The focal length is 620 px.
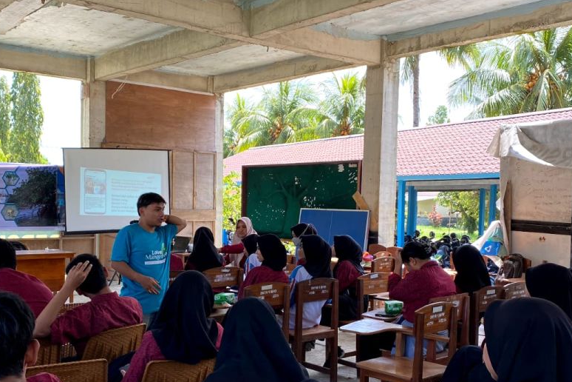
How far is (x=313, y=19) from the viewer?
754cm

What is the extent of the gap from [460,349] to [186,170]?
32.8ft

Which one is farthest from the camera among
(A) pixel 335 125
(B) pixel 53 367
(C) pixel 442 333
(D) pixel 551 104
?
(A) pixel 335 125

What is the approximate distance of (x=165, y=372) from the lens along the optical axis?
2846 mm

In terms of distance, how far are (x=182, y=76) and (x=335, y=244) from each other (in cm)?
719

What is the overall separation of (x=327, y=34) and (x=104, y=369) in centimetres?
733

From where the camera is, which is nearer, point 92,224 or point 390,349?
point 390,349

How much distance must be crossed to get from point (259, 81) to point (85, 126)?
3.43 m

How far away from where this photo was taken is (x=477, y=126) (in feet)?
54.0

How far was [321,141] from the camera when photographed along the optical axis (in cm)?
2151

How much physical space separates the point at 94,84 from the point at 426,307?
9233 mm

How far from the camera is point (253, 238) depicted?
7471 millimetres

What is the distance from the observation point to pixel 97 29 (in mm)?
9697

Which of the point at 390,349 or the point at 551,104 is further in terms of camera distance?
the point at 551,104

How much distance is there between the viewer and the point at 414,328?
388 cm

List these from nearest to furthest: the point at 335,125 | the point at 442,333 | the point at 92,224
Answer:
1. the point at 442,333
2. the point at 92,224
3. the point at 335,125

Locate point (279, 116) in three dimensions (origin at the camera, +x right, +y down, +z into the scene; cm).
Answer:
(-33, -379, 3178)

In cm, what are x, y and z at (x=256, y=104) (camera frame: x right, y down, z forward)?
(-167, -479, 3457)

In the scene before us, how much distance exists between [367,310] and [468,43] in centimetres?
447

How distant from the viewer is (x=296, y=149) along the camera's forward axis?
71.3 ft

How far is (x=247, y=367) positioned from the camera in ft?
7.60

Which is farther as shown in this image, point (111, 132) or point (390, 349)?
point (111, 132)

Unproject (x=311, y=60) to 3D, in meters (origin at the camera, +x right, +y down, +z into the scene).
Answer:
(0.45, -2.32, 11.09)
